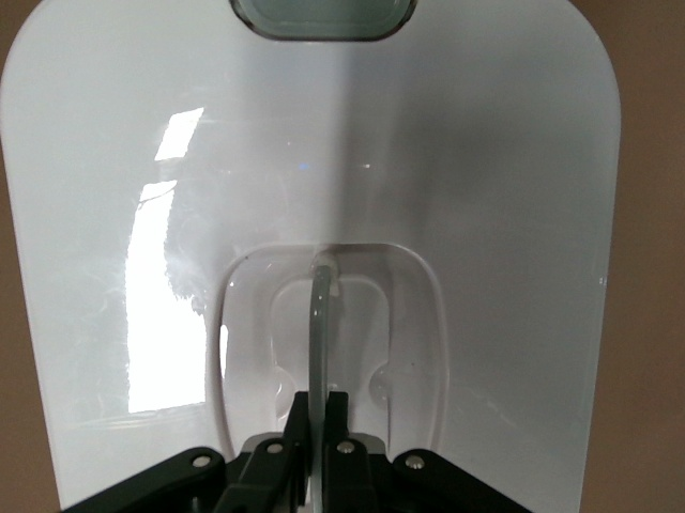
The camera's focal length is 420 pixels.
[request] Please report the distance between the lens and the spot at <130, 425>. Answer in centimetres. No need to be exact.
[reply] around 19 centimetres
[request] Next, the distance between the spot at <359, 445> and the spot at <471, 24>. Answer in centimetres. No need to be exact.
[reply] around 17 centimetres
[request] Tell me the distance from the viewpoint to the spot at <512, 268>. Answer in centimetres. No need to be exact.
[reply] around 20 centimetres
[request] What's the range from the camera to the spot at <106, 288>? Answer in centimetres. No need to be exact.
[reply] around 18 centimetres
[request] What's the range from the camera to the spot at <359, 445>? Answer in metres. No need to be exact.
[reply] around 0.12 metres
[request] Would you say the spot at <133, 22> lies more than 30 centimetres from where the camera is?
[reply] nope
